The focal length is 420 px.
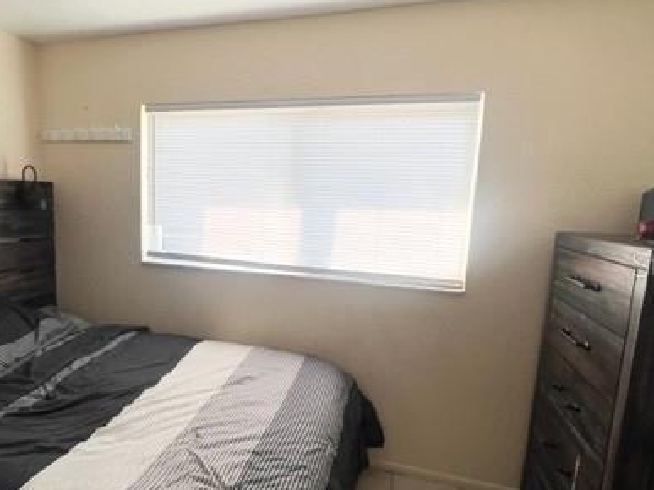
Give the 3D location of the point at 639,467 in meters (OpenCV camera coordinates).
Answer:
(0.85, 0.63, 1.35)

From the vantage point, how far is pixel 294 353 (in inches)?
91.4

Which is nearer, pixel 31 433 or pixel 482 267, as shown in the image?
pixel 31 433

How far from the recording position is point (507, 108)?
214 centimetres

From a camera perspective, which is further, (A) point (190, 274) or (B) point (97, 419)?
(A) point (190, 274)

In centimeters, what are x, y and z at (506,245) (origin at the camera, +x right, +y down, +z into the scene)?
(80, 1, 218)

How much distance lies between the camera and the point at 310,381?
1987 mm

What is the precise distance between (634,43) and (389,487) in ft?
7.48

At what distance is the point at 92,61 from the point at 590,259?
2698mm

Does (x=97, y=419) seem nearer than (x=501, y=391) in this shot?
Yes

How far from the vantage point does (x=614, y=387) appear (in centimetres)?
142

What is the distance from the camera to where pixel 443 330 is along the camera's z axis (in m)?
2.25

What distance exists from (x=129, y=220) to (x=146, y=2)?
119cm

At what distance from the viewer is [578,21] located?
2085 mm

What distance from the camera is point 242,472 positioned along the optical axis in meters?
1.27

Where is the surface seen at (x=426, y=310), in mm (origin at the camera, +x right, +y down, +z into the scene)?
(467, 335, 2256)

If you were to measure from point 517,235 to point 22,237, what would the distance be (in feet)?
8.90

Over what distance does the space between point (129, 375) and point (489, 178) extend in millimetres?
1914

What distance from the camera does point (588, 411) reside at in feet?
5.19

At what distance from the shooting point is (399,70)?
2.20 metres

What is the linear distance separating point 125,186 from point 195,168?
1.51 ft
